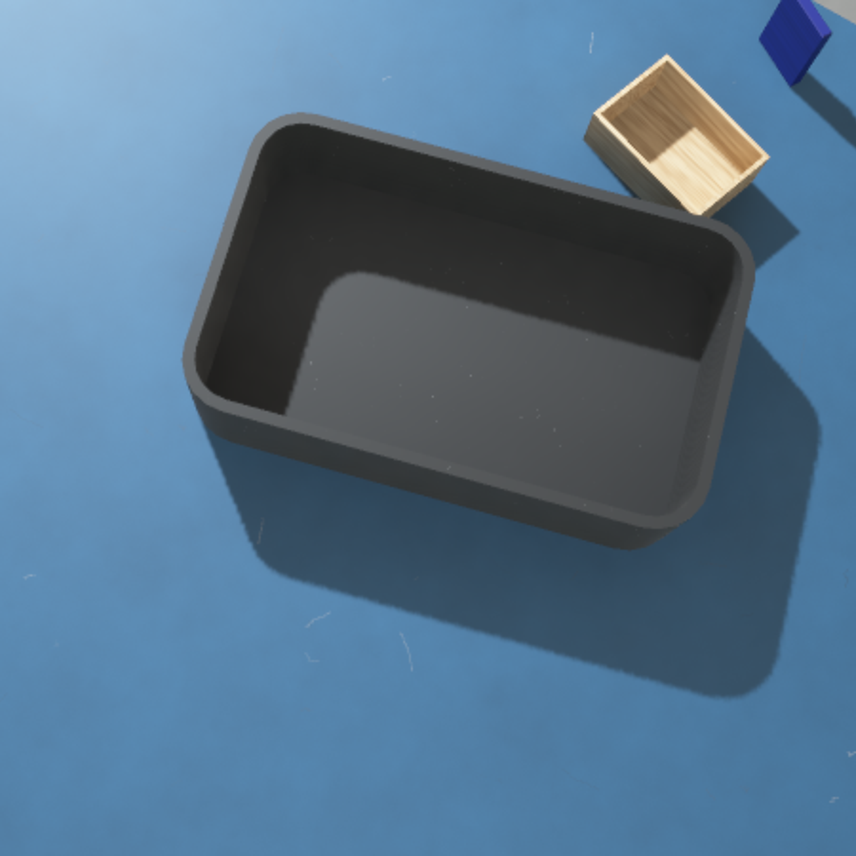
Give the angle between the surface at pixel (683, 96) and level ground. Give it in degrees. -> about 89 deg
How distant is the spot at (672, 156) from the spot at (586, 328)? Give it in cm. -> about 12.4 cm
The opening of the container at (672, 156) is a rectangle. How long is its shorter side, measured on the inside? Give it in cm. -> about 5.5 cm
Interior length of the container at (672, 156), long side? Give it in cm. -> about 8.2 cm
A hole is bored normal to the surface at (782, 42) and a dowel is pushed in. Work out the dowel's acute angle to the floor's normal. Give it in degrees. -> about 90 deg
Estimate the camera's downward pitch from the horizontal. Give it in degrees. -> about 74 deg
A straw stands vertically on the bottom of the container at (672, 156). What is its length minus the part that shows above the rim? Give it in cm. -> about 3.0 cm
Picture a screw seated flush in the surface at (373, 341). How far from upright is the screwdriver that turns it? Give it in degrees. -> about 0 deg
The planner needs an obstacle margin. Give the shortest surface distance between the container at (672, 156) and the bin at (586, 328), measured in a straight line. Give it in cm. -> about 1.4 cm
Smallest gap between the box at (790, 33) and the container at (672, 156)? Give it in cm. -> about 6.3 cm
